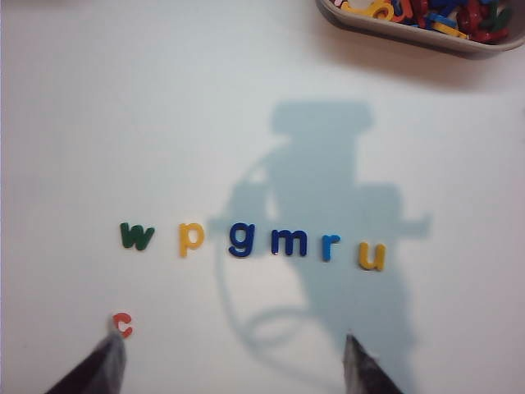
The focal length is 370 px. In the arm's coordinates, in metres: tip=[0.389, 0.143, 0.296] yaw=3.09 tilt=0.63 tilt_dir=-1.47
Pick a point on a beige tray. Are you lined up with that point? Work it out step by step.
Beige tray: at (385, 28)
Where the gripper would land if it went straight down: (290, 256)
Offset right in the image ≈ 0.078 m
Offset up in the image ≈ 0.196 m
Image right, in the arm's axes = (cos(yaw), sin(yaw)) = (cos(3.09), sin(3.09)) = (-0.999, 0.052)
Image up, in the arm's axes = (-sin(yaw), cos(yaw)) = (-0.052, -0.999)
Move = offset right * image right + offset up * image up = 0.078 * (-0.999, 0.052) + 0.196 * (-0.052, -0.999) = (-0.088, -0.192) m
New position = tip + move = (0.389, 0.143) + (-0.088, -0.192) = (0.301, -0.049) m
Distance to move = sqrt((-0.088)^2 + (-0.192)^2) = 0.211 m
Lined up (within 0.02 m)? 0.211 >= 0.02, so no
